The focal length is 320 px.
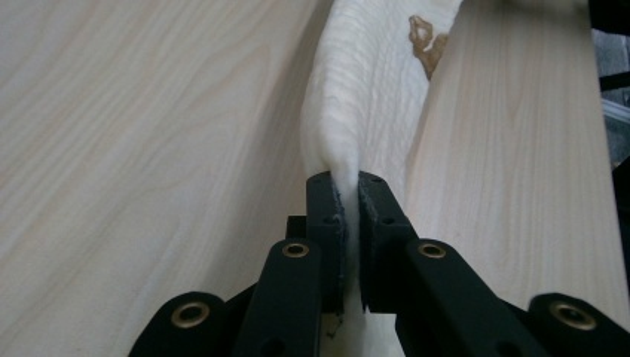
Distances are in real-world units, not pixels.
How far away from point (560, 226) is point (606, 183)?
0.172 ft

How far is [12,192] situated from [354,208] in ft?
0.533

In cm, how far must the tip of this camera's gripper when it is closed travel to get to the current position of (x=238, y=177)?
7.4

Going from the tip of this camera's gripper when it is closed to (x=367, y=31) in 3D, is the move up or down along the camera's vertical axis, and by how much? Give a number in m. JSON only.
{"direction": "up", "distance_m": 0.077}

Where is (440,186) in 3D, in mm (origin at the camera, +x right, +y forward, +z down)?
(71, 183, 4)

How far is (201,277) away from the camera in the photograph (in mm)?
145

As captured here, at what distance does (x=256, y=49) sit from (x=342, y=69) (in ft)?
0.354

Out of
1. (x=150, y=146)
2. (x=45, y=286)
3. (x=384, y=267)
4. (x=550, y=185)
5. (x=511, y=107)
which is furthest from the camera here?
(x=511, y=107)

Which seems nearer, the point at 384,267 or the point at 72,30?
the point at 384,267

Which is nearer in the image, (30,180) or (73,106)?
(30,180)

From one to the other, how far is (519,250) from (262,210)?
13.8 cm

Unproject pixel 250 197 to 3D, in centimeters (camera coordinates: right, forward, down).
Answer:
(-3.3, 16.5, 0.9)

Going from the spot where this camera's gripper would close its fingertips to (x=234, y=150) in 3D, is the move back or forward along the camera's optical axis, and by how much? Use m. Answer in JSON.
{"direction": "forward", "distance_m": 0.062}

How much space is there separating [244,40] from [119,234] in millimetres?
141

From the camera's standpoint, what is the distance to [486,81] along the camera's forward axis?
8.94 inches

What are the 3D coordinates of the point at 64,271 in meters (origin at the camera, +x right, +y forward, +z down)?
(-0.108, 0.138, 0.040)

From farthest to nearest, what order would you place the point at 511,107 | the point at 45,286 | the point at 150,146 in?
the point at 511,107, the point at 150,146, the point at 45,286

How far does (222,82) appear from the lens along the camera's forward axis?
0.640 ft

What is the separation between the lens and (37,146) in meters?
0.161

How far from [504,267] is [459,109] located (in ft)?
0.335

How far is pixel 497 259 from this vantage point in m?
0.168

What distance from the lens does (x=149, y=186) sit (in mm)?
160

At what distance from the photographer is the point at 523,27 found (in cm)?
26.2

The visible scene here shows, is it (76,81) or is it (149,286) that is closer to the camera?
(149,286)

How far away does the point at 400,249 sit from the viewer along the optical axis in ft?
0.244

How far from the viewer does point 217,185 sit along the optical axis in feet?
0.542

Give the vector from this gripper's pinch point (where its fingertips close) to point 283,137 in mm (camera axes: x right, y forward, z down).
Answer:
(-28, 70, -31)
